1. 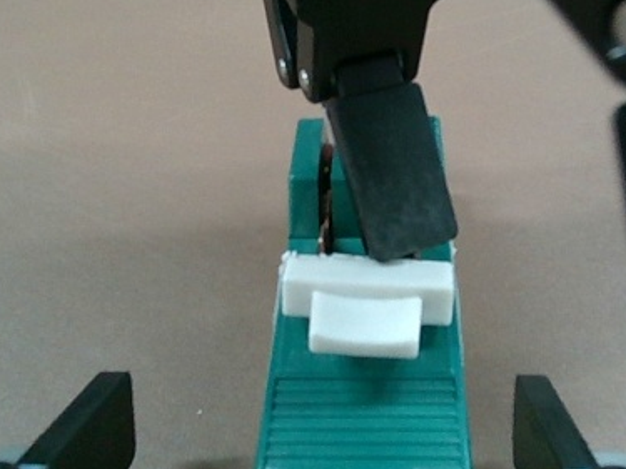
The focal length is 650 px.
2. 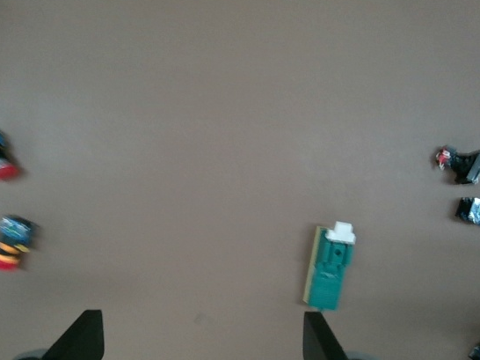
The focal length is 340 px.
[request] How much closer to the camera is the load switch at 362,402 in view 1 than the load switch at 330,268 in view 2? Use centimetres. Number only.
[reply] 36.4
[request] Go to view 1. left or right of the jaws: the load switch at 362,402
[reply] right
